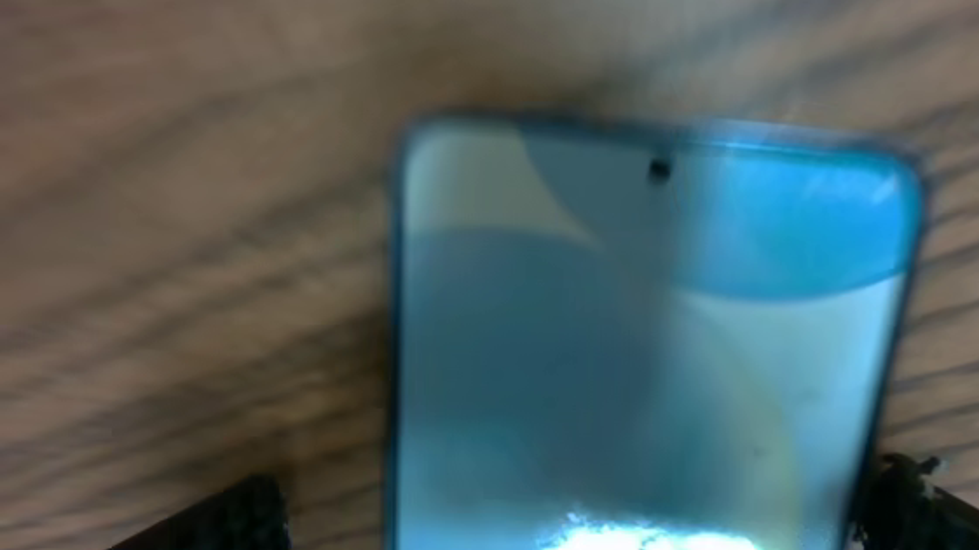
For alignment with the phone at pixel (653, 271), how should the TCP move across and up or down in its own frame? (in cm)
right 1.4, up 4.0
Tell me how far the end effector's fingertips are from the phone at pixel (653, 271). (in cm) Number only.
4.3
